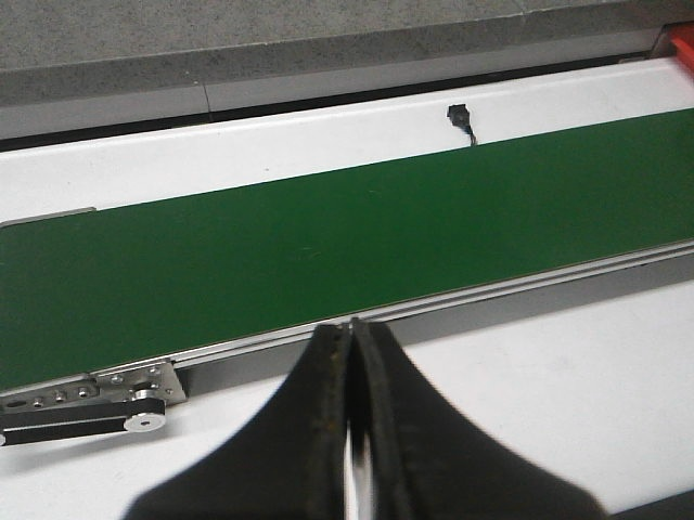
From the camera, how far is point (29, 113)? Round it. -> Depth: 0.57 m.
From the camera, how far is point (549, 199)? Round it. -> Depth: 0.46 m.
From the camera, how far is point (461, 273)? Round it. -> Depth: 0.41 m.
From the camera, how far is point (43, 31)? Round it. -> Depth: 0.57 m.
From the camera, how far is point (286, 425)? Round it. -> Depth: 0.08 m.
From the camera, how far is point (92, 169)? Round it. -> Depth: 0.57 m.
